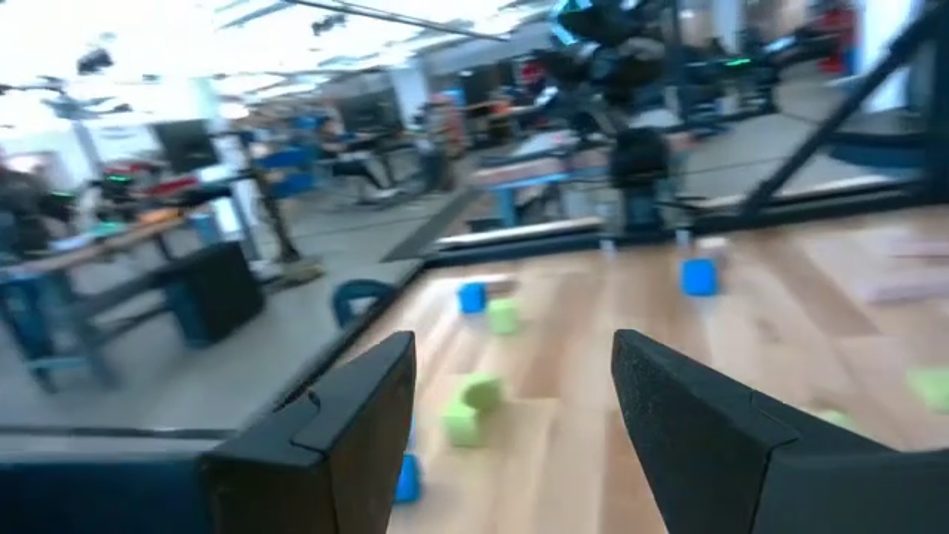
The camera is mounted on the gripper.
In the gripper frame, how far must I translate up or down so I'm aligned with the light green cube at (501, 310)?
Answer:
down: 17.5 centimetres
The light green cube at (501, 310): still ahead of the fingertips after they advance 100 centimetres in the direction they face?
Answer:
nope
